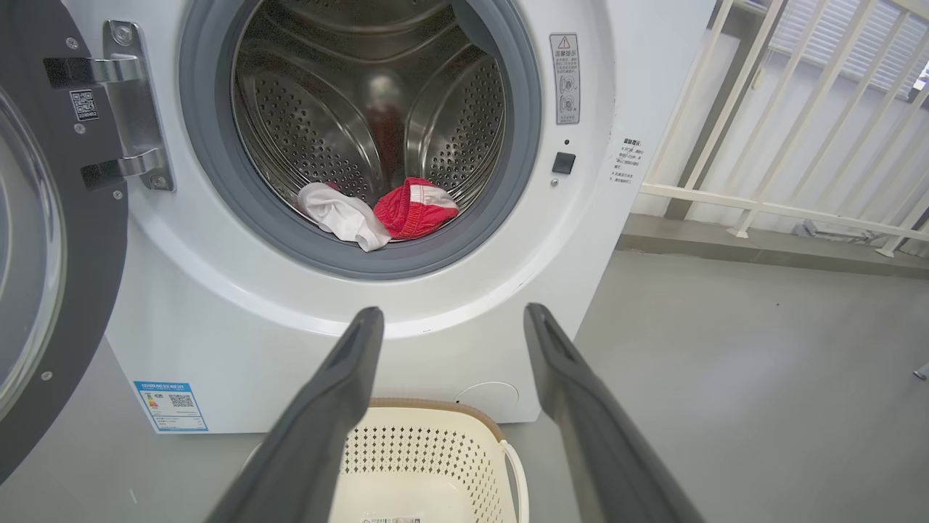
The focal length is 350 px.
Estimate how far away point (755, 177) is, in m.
1.418
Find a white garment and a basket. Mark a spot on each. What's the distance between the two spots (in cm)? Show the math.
White garment: pixel (337, 211), depth: about 41.5 cm
Basket: pixel (427, 447), depth: about 52.1 cm
Offset in the image plane: about 34.4 cm
Depth offset = 52.1 - 41.5 = 10.6 cm
Distance = sqrt(offset in the image plane^2 + depth offset^2) = sqrt(34.4^2 + 10.6^2) = 36.0 cm
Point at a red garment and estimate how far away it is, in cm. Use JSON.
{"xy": [414, 208], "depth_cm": 46.0}
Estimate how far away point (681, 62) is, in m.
0.307
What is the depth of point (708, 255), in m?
1.451
